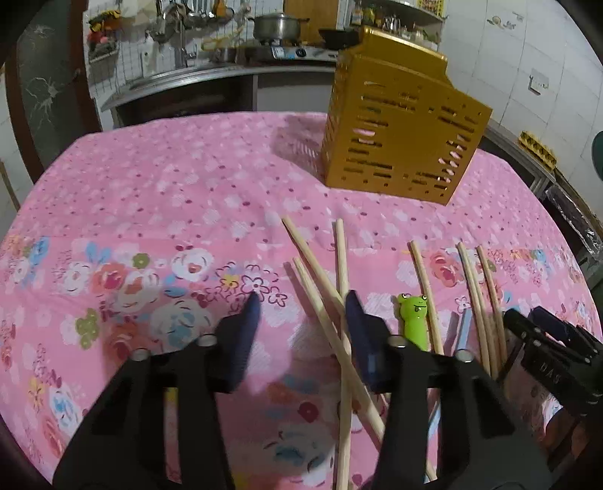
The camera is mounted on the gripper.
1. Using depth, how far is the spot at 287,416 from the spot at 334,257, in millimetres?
112 millimeters.
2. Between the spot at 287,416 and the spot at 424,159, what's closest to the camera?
The spot at 287,416.
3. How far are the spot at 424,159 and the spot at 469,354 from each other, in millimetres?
188 millimeters.
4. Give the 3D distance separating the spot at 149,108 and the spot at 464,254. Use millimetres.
1026 millimeters.
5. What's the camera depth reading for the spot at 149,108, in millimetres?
655 millimeters.
